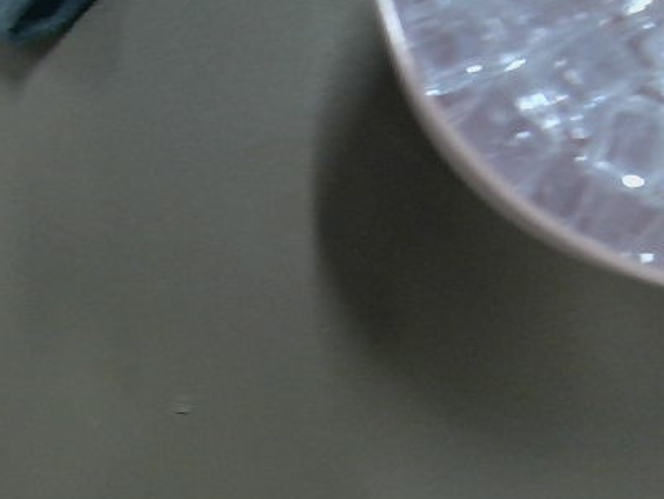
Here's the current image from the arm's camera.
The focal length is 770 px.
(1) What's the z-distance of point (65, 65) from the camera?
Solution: about 303 millimeters
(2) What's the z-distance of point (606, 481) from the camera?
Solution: about 289 millimeters
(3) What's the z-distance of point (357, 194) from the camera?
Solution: about 299 millimeters
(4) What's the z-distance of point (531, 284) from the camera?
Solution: about 297 millimeters
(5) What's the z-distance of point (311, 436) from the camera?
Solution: about 288 millimeters
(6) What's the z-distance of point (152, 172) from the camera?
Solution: about 298 millimeters
